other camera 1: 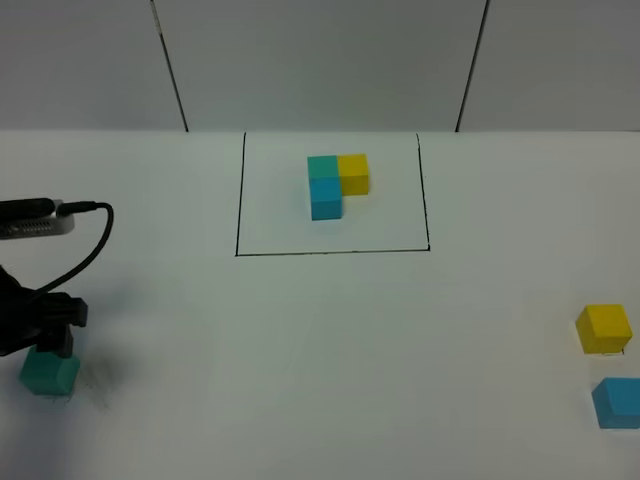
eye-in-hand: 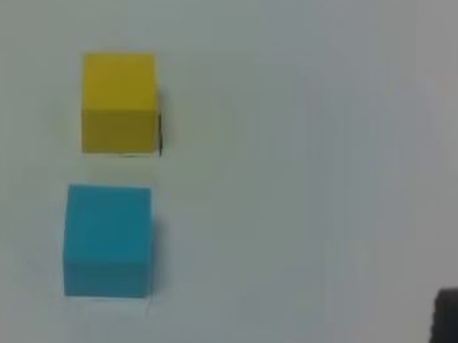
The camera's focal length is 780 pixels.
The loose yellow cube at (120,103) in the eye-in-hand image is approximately 33 millimeters in width.
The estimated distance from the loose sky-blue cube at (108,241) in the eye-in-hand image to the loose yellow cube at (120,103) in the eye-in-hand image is 69 millimeters.
